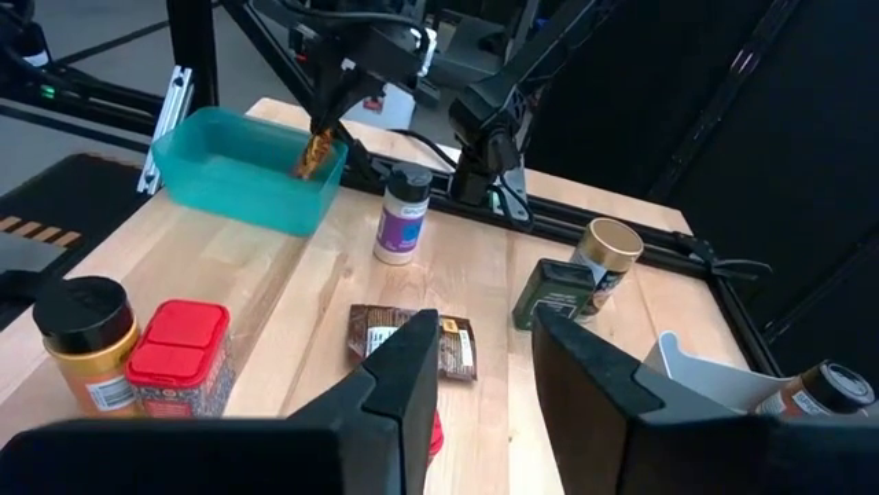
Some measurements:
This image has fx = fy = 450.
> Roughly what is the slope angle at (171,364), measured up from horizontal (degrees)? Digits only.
2
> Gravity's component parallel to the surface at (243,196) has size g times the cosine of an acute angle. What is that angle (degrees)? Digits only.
3
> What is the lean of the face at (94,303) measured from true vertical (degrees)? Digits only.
89
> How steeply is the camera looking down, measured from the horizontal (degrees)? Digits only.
40
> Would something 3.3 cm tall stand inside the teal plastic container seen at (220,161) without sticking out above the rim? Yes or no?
Yes.
